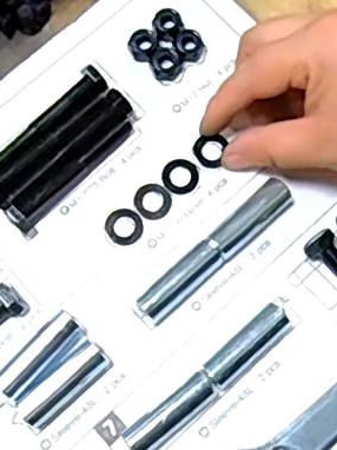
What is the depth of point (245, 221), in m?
0.342
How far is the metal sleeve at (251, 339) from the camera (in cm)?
33.8
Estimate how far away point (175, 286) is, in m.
0.338
